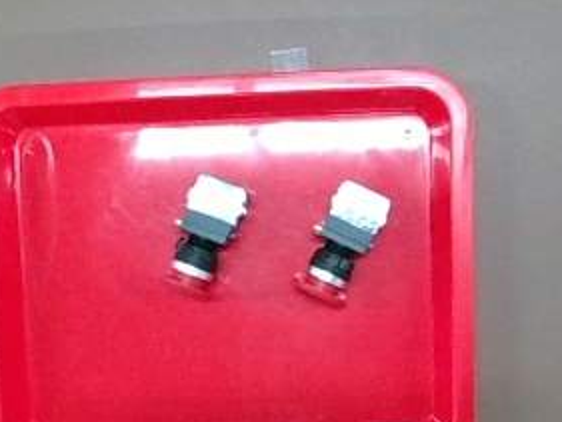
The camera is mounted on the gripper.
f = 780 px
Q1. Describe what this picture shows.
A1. Two similar devices with white, grey and black bodies and red ends lie side by side in a shiny red tray on a grey-brown surface.

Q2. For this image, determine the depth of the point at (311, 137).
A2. Around 21.0 inches

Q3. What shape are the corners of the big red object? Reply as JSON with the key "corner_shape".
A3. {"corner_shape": "rounded"}

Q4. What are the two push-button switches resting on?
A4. a red tray

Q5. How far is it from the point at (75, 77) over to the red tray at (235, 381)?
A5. Around 9.2 inches

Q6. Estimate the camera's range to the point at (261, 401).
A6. Around 20.8 inches

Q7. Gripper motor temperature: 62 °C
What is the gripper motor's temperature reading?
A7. 62 °C

